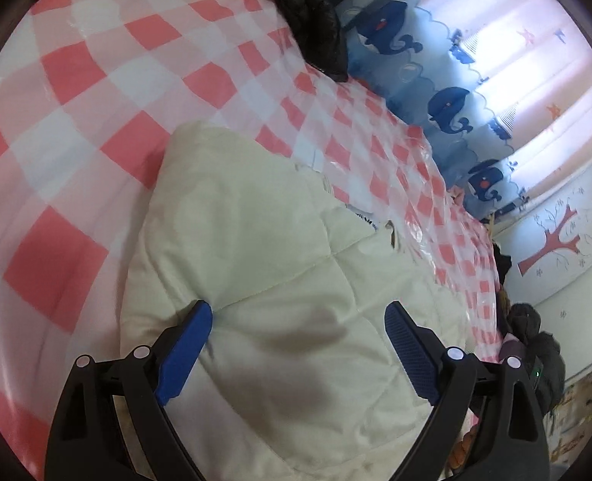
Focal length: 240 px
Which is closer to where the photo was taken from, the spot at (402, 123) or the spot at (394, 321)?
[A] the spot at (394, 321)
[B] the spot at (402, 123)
A
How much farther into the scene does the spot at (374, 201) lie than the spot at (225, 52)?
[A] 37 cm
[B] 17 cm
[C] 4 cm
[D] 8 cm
B
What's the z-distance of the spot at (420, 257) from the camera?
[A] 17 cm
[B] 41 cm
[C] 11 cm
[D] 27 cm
B
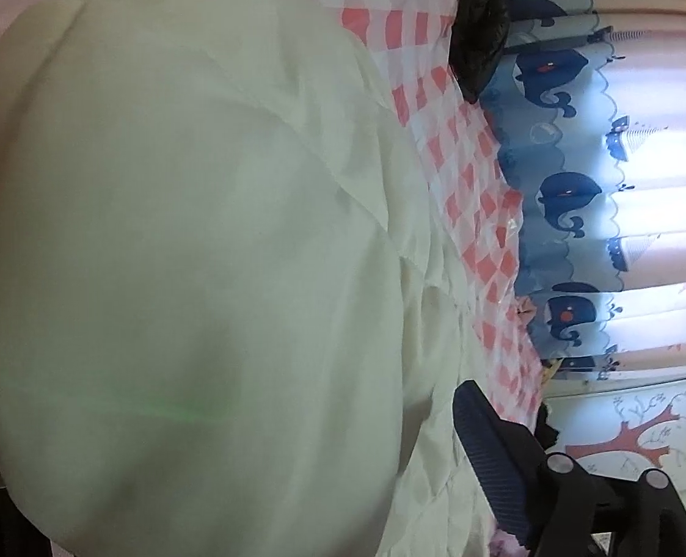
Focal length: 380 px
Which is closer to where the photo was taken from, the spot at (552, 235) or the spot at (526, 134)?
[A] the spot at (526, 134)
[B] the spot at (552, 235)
A
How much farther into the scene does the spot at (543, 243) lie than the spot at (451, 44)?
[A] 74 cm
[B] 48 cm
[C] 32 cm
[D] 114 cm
B
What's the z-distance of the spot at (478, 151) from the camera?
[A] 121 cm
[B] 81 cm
B
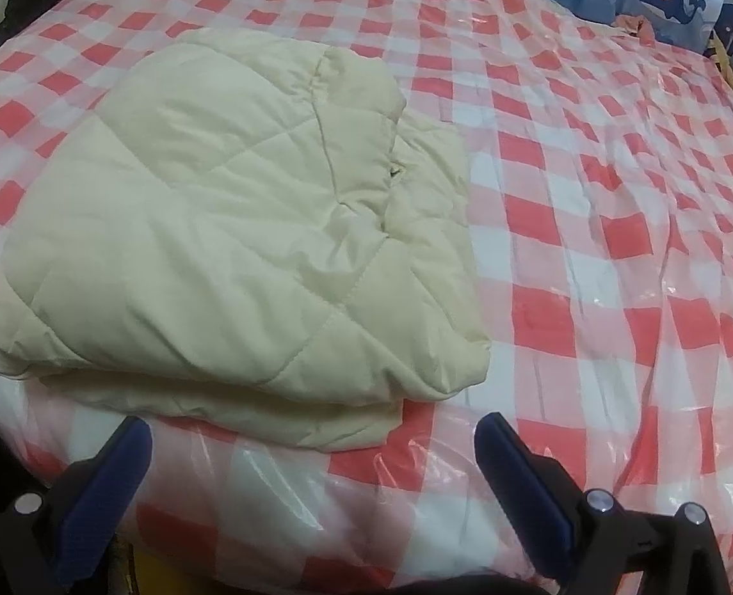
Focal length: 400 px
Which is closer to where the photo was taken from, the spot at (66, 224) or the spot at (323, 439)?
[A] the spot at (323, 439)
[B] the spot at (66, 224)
B
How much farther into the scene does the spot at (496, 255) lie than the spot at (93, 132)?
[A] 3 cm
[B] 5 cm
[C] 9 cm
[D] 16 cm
D
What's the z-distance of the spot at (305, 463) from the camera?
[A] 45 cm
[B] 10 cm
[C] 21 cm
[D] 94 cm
C
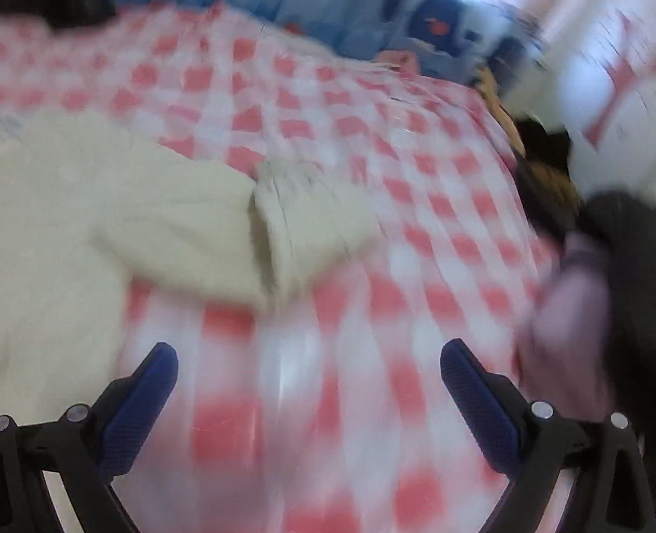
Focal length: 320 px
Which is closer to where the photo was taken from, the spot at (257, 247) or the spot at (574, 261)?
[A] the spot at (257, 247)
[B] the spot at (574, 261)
A
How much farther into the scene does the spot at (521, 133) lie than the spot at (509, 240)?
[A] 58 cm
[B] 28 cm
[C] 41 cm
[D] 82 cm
C
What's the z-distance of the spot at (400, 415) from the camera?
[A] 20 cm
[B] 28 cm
B
